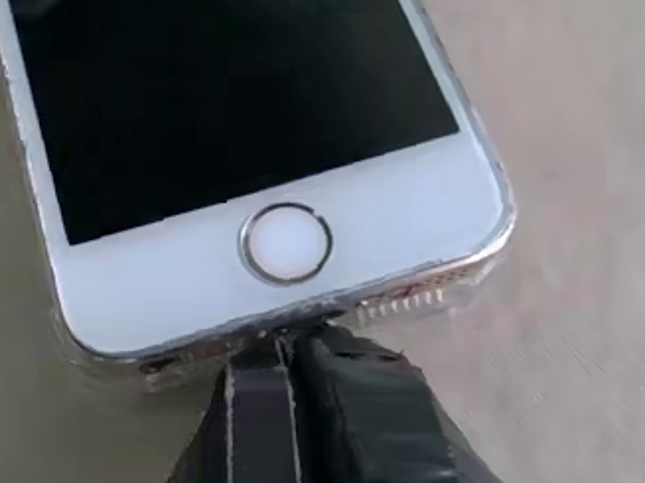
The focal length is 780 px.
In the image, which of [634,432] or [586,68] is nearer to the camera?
[634,432]

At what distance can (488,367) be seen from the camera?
4.28 inches

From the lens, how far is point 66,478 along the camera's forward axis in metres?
0.096

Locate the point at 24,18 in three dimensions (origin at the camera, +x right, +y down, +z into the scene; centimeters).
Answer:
(-4.0, -3.0, 10.3)

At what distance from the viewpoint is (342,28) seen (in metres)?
0.107

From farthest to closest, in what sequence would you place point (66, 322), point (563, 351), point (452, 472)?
point (563, 351) > point (66, 322) > point (452, 472)

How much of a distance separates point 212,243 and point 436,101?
34 mm

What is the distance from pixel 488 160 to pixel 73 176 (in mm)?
52

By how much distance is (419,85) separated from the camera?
104 mm

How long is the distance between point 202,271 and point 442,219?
3.0cm

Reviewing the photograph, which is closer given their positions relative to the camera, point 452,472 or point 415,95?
point 452,472

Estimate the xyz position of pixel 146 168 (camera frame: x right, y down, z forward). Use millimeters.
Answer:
(-22, -9, 96)

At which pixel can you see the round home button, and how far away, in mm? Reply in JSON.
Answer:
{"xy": [288, 245], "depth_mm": 95}

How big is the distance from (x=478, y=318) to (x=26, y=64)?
7.1 cm

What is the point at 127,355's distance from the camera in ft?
0.293

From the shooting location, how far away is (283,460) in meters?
0.066

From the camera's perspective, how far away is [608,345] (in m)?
0.111

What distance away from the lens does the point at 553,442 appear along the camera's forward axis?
105 millimetres
